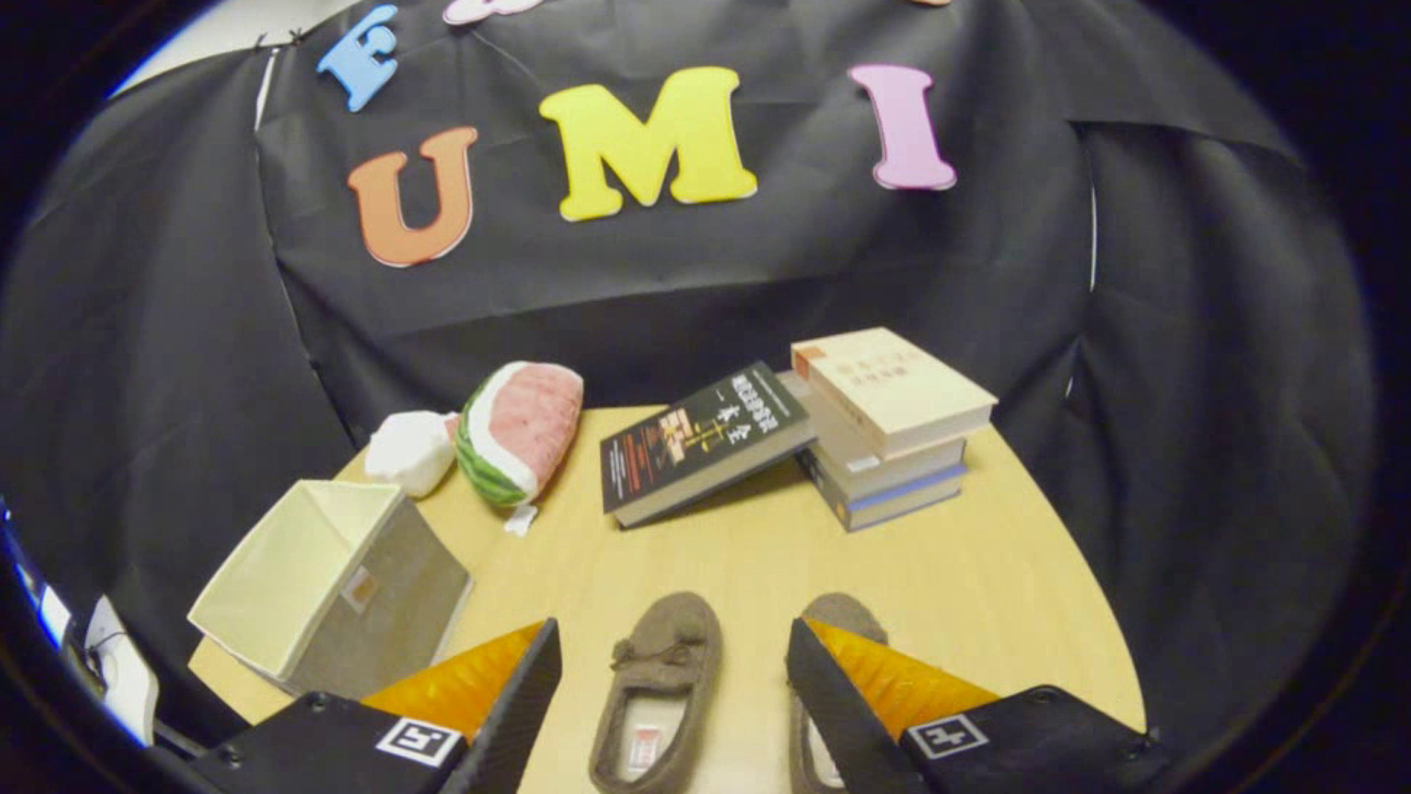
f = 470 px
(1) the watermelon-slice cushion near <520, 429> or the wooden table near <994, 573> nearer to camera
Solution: the wooden table
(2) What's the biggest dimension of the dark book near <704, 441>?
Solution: roughly 0.265 m
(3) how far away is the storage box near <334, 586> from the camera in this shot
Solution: roughly 0.275 m
